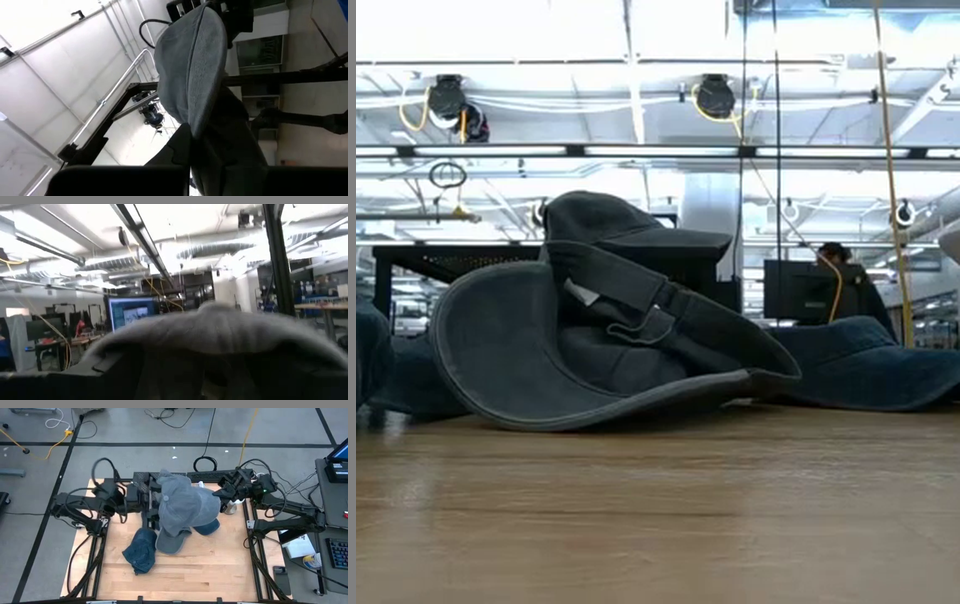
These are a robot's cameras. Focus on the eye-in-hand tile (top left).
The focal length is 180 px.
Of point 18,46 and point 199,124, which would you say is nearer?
point 199,124

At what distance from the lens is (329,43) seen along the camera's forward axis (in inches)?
119.03

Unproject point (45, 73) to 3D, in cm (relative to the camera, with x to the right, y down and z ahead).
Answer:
(-131.0, -26.1, 176.6)

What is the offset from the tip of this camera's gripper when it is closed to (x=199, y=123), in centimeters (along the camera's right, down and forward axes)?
(0.2, -0.6, -2.1)

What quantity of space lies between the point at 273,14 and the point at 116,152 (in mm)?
5566

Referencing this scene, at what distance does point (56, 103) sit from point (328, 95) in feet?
13.853

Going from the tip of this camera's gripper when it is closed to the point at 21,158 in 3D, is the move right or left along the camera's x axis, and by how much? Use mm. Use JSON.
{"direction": "left", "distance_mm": 1353}

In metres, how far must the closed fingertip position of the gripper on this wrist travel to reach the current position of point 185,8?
0.225

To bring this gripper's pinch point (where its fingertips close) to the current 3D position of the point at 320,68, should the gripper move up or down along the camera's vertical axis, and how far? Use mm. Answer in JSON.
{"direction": "up", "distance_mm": 124}

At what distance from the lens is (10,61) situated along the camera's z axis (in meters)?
1.518

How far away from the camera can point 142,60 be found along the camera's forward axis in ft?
10.241

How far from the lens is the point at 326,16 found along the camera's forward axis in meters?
3.086

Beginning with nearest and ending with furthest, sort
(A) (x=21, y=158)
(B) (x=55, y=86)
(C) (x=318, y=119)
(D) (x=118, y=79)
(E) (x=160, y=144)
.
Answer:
(C) (x=318, y=119) → (A) (x=21, y=158) → (B) (x=55, y=86) → (D) (x=118, y=79) → (E) (x=160, y=144)

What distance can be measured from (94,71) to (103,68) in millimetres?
148

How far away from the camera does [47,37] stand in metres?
1.753

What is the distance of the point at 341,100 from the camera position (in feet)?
8.916

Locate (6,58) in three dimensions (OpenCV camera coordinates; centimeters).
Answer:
(-143.4, -34.3, 147.9)

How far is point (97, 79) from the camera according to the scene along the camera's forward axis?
232.2cm

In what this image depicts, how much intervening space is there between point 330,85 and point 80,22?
4050mm

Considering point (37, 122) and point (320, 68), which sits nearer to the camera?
point (320, 68)

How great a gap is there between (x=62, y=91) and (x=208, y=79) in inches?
87.49

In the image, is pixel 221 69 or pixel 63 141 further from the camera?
pixel 63 141

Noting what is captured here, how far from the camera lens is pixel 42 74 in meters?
1.742

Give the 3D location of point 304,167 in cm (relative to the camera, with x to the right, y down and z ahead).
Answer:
(2.7, 1.4, 3.5)

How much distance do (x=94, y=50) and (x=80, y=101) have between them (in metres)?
0.685

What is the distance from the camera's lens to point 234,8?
1.095ft

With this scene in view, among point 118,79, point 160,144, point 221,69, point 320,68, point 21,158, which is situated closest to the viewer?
point 221,69
